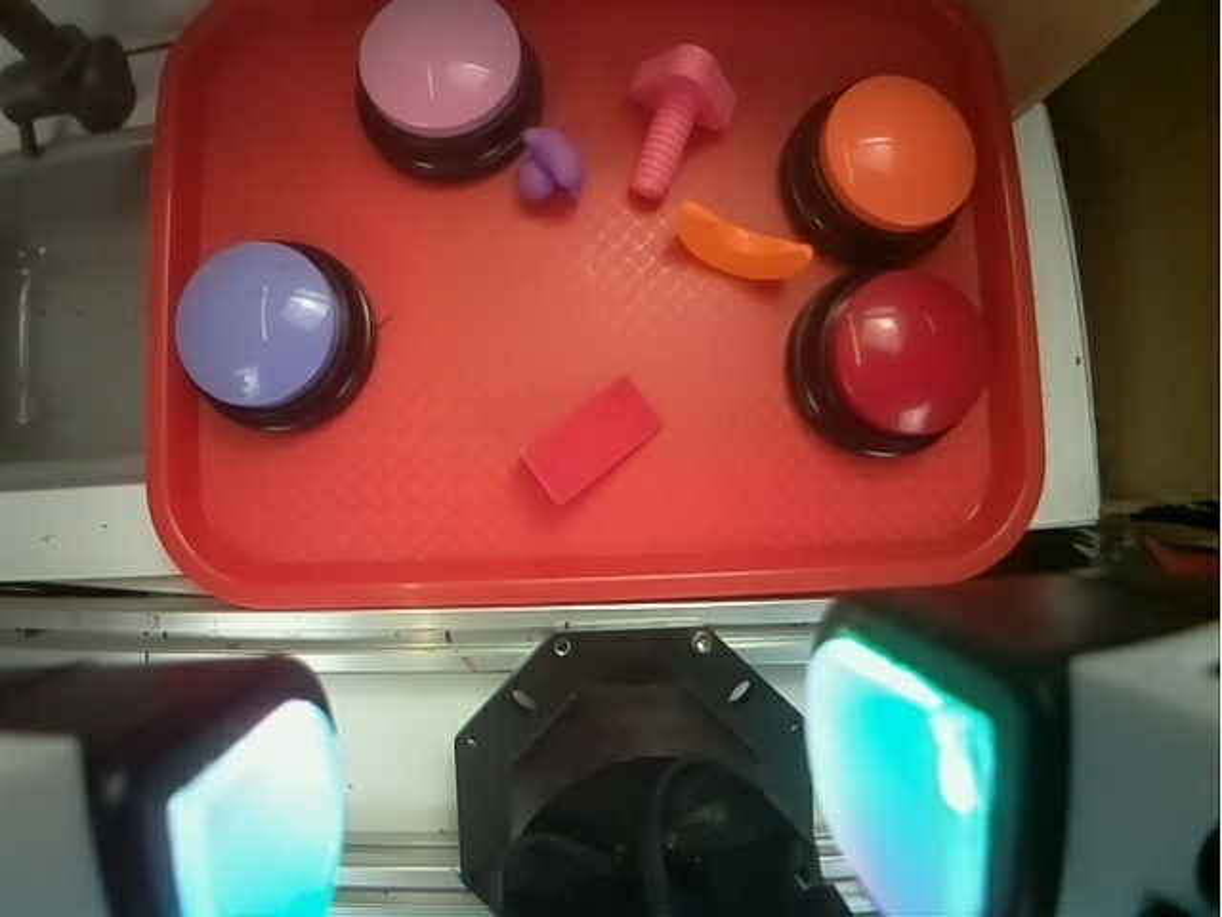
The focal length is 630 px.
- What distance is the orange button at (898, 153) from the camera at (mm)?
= 260
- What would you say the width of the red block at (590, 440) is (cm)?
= 3.0
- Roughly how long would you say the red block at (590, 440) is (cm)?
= 6.2
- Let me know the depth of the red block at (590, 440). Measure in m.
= 0.280
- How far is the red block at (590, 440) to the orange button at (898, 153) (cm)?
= 18.1
